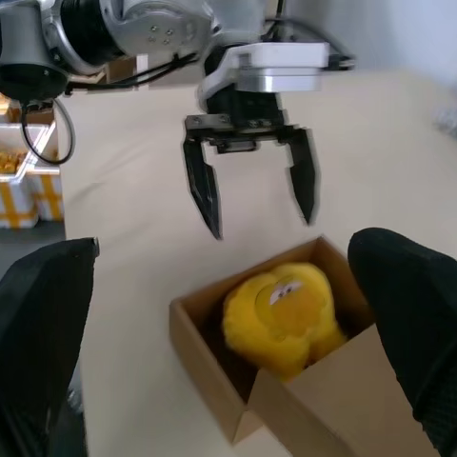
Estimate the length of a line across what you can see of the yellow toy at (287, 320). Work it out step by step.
Actual span ≈ 8.0 cm
Opposite edges: (229, 345), (332, 302)
Span in pixels = √((332 - 229)² + (345 - 302)²) = 112 px
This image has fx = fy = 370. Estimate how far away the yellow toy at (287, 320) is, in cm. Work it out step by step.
Depth = focal length · actual span / span in pixels = 370 · 8.0 / 112 = 26.4 cm
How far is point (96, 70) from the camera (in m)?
0.315
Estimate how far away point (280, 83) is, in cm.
21.9
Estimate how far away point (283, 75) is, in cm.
21.7
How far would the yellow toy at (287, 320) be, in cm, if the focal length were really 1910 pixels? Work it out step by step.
Depth = focal length · actual span / span in pixels = 1910 · 8.0 / 112 = 136.4 cm
